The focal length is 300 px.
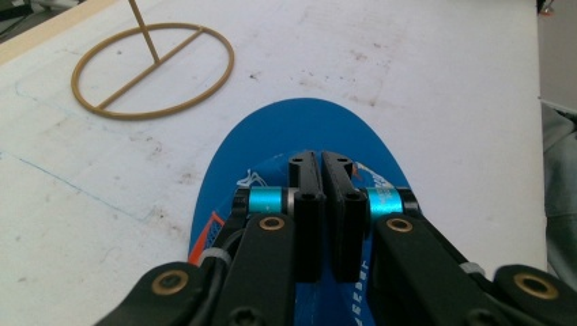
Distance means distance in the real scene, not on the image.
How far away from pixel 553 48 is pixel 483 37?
159.7cm

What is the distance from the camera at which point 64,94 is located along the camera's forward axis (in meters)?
0.27

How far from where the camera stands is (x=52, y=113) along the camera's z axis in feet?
0.85

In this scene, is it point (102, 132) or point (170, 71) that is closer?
point (102, 132)

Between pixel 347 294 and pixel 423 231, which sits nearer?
pixel 423 231

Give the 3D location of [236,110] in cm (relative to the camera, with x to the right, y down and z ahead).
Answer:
(-4.5, -4.5, 26.1)

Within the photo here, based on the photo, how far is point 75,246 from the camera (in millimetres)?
186

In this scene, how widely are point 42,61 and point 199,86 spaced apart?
0.18 metres

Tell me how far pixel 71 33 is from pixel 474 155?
439mm

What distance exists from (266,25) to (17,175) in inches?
11.06

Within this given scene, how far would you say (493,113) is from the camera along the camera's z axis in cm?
26.1

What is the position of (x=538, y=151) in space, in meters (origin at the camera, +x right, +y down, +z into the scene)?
(0.202, -0.009, 0.235)

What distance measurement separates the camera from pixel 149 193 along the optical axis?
0.688 feet

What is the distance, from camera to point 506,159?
0.755 ft

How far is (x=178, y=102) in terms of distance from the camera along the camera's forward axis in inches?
10.49

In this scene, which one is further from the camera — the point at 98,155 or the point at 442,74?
the point at 442,74

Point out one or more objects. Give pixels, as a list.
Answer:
- cap (306, 128)

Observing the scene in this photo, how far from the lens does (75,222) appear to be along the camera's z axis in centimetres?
19.6
